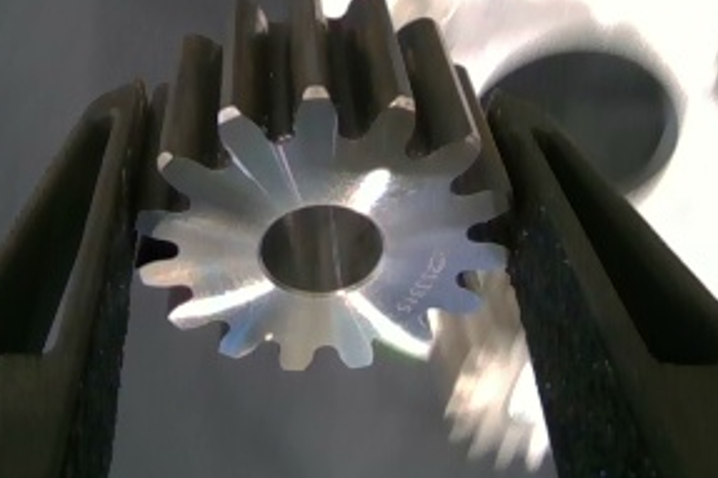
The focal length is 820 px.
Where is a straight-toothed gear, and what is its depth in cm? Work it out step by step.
Location: (328, 161)
Edge pixels: (166, 180), (504, 180)
Size in the image = 504 − 166 = 338 px
Physical size ≈ 4.2 cm
Distance from the camera = focal length × physical size / size in the image = 820 × 4.2 / 338 = 10.2 cm
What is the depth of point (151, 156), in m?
0.108
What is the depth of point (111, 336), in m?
0.089
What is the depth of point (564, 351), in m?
0.092
